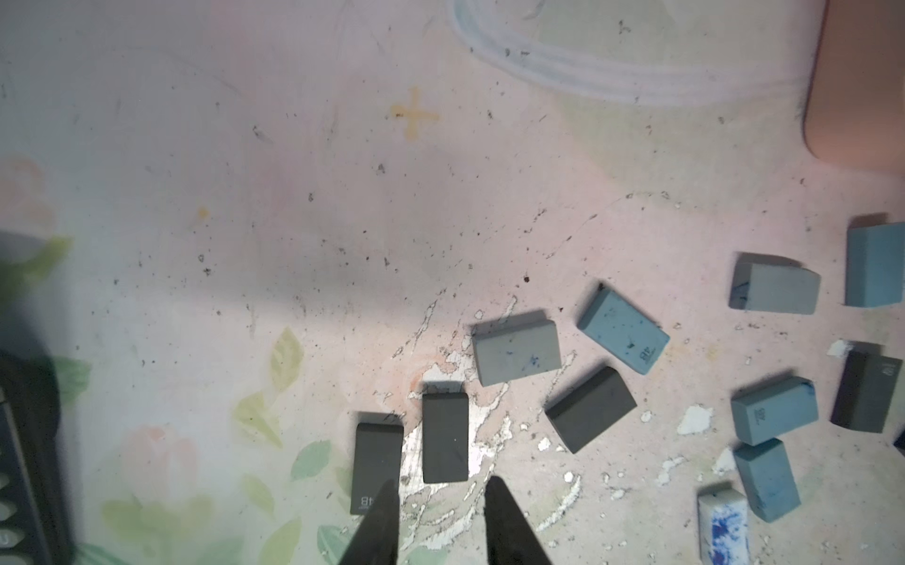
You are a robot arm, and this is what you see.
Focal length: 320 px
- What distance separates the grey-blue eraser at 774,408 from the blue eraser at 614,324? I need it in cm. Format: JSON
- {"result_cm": 11.3}
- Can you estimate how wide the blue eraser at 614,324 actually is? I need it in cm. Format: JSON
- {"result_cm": 2.5}
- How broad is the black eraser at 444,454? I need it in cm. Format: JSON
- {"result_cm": 2.4}
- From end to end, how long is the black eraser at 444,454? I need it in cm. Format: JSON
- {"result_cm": 4.6}
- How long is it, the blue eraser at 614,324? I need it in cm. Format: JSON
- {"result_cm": 4.6}
